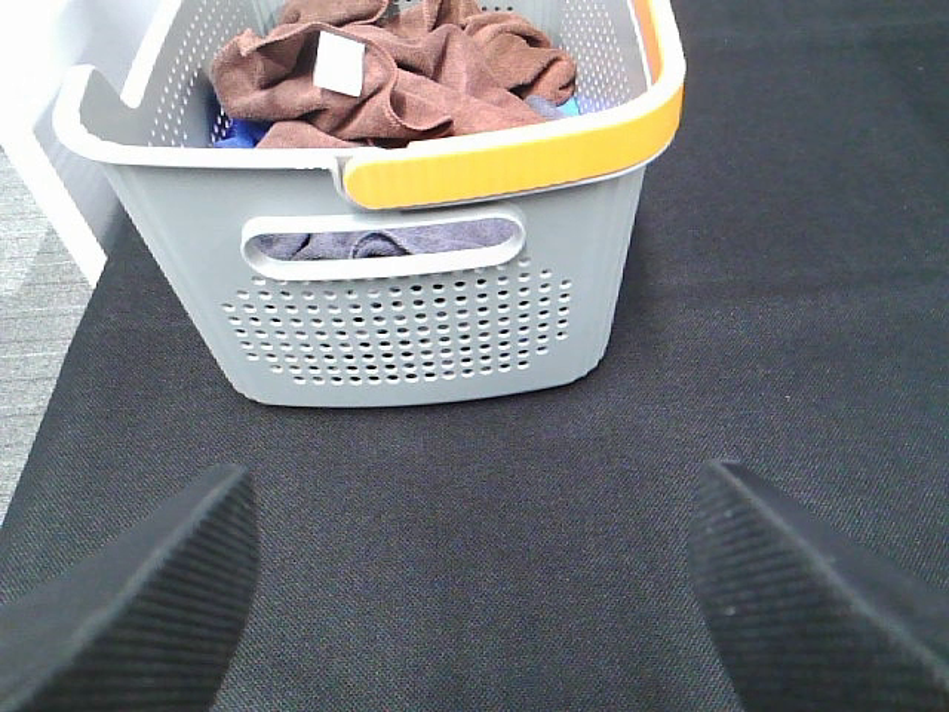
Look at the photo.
Tell me how to nudge the arm so it's aiming right at the towel at (450, 67). (Unit: mm)

9 millimetres left; 58 millimetres up.

What's the z-distance of the basket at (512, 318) from the camera (mm)?

363 millimetres.

Check whether the end effector's approach axis comes within 30 millimetres of the basket.

No.

Is the towel at (450, 67) still farther away than 1000 millimetres along the line the tool tip is pointing?

No.

